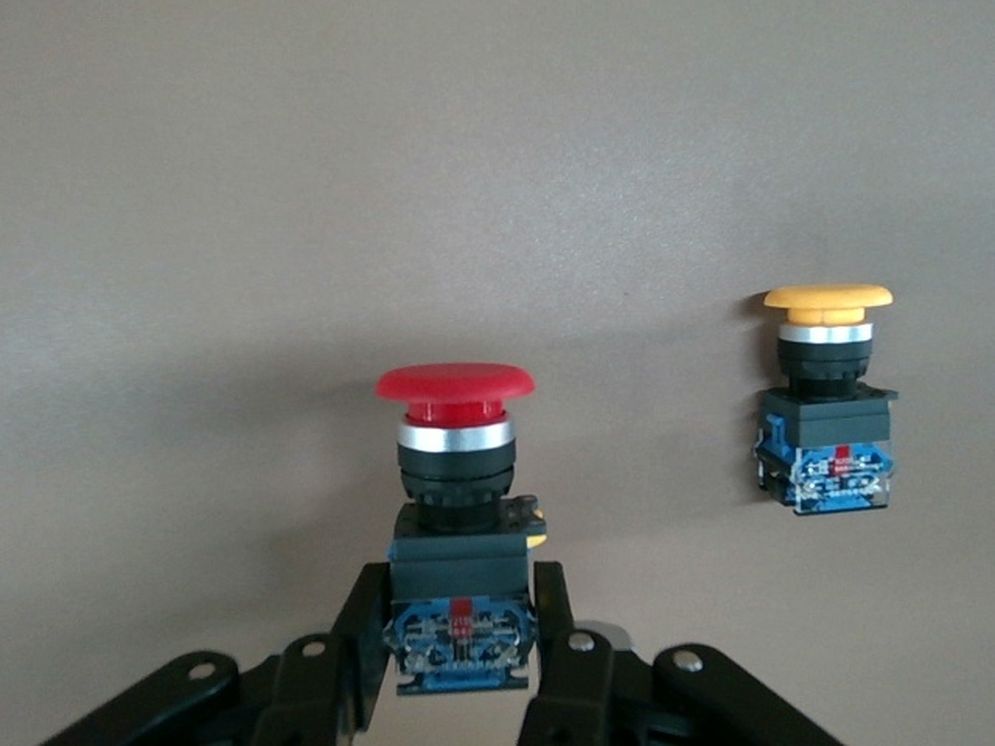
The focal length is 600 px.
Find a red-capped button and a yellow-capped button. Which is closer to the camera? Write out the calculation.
Red-capped button: at (446, 395), depth ≈ 14.2 cm
Yellow-capped button: at (813, 303), depth ≈ 19.6 cm
Compare the depths: 14.2 < 19.6
Answer: red-capped button
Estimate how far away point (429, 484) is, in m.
0.148
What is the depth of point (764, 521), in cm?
22.9
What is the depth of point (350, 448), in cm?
21.9
